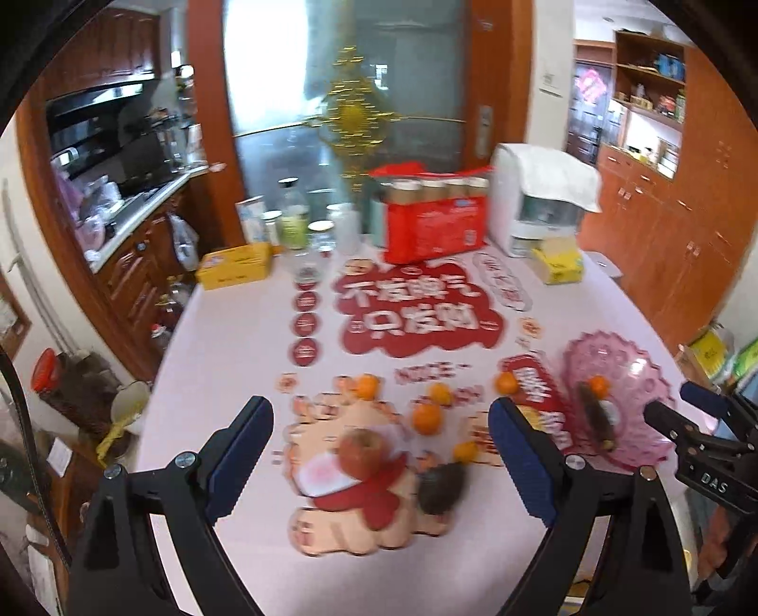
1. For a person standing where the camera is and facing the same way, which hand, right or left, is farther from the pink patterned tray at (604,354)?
Left.
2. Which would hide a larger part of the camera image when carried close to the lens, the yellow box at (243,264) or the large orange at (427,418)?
The yellow box.
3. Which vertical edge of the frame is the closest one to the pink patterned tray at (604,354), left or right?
Right.
